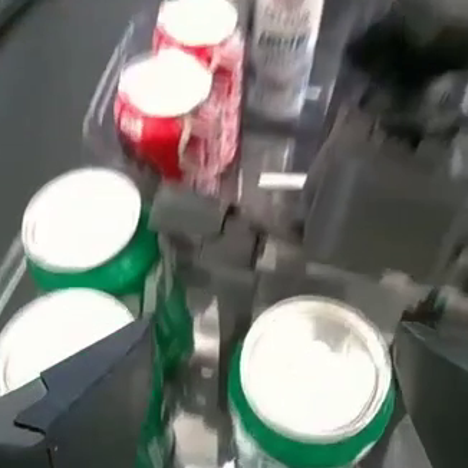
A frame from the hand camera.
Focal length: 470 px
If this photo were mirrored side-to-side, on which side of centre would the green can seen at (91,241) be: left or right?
right
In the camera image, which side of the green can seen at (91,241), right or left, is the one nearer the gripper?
right
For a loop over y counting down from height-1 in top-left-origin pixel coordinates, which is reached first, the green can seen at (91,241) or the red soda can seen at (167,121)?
the green can
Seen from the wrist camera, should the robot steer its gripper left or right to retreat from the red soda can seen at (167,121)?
right
